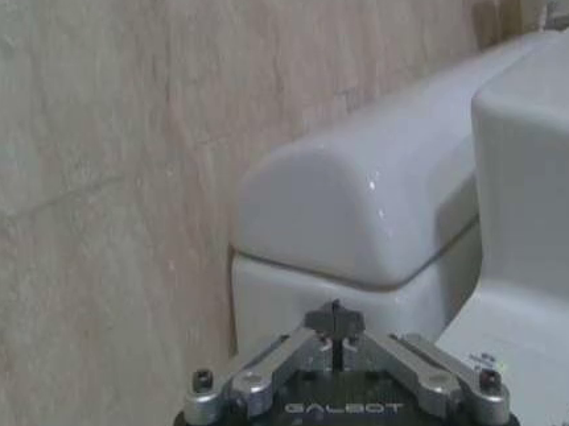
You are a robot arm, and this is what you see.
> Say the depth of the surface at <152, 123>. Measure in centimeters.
30.8
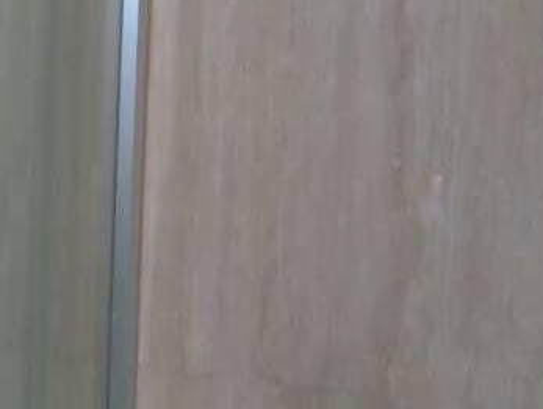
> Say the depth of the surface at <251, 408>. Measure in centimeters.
69.3
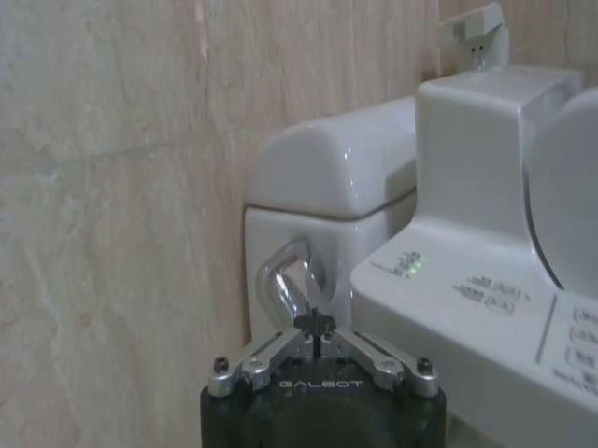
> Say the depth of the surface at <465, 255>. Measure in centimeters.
19.1
